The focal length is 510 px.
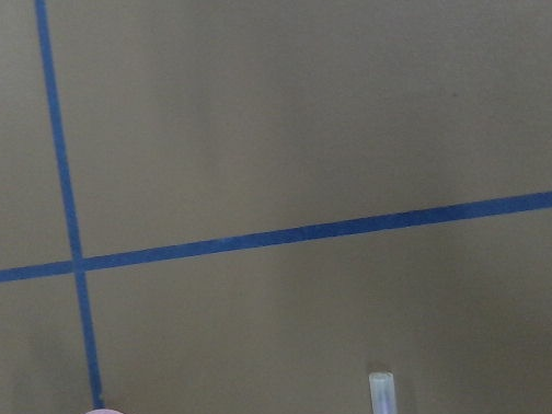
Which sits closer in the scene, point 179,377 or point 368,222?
point 368,222

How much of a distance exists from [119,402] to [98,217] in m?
0.14

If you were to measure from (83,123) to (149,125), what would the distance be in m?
0.06

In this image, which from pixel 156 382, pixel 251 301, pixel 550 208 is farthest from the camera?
pixel 156 382

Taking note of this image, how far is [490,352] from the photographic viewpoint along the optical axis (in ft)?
1.02

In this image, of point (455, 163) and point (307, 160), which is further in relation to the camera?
point (307, 160)

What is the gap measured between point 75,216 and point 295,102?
0.20 metres

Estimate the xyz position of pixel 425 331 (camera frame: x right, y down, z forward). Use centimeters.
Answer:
(9.6, 8.0, 32.2)

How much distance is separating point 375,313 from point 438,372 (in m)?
0.05

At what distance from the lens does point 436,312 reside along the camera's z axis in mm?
319

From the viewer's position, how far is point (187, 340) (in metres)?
0.38

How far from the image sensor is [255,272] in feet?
1.17

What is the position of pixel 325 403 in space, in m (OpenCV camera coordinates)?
(0.034, 0.133, 0.346)

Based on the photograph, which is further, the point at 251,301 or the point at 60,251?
the point at 60,251

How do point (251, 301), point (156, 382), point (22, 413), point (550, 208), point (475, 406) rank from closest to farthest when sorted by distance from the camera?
point (550, 208) → point (475, 406) → point (251, 301) → point (156, 382) → point (22, 413)

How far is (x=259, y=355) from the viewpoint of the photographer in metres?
0.36

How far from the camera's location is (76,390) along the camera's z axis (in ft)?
1.34

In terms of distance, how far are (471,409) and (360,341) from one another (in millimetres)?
79

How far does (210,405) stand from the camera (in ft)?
1.23

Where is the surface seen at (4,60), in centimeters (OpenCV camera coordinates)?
(-21.7, -11.7, 41.0)

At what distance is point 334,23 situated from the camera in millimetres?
326

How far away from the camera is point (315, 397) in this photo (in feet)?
1.14

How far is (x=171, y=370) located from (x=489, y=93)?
29.2cm
